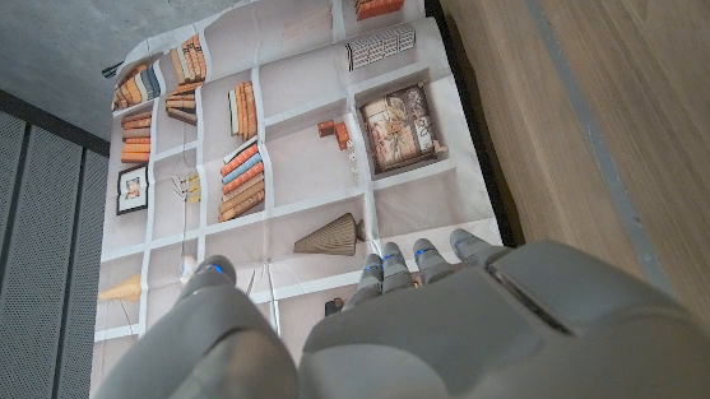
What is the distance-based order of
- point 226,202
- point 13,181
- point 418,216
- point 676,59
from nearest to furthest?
1. point 676,59
2. point 418,216
3. point 226,202
4. point 13,181

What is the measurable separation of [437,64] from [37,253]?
146.8cm

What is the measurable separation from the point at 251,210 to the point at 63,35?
3.165ft

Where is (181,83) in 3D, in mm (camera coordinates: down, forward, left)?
(-274, 742, 451)

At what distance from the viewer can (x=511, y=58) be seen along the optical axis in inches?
14.61

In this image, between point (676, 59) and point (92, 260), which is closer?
point (676, 59)

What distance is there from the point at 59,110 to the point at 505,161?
1650 mm

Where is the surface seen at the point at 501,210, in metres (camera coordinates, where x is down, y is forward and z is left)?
(0.019, 0.470, -0.239)

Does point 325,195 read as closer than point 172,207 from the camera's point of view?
Yes

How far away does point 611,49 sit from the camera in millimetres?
216

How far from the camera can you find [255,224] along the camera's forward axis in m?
0.550

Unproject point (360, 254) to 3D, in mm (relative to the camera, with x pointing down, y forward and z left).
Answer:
(86, 470, -8)

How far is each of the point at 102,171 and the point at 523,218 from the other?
1.691 m

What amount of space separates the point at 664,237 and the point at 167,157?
2.634 feet

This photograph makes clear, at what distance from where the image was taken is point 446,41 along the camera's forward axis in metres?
0.619

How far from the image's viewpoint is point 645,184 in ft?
0.672

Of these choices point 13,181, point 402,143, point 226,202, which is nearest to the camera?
point 402,143

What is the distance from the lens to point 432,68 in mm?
530

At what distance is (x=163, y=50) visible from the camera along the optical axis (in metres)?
0.763

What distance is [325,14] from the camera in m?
0.684

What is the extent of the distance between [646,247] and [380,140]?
1.273 feet

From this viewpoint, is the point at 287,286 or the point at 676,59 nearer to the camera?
the point at 676,59

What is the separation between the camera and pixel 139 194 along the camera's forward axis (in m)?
0.649
